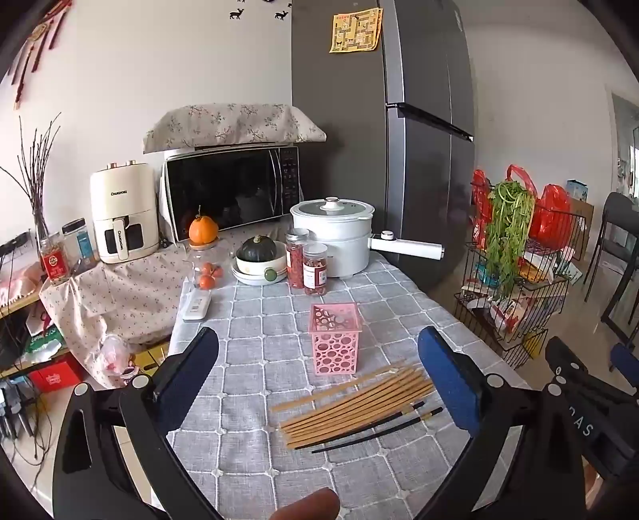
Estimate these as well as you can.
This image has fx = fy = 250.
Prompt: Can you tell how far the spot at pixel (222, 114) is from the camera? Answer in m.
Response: 0.571

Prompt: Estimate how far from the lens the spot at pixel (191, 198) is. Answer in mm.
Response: 621

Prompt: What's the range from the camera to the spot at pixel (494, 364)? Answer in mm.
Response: 338

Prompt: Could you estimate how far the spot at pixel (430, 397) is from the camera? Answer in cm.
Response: 31.1

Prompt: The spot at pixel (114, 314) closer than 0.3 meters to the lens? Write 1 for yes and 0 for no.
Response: 0

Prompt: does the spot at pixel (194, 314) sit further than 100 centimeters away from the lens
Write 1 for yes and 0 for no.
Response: 0

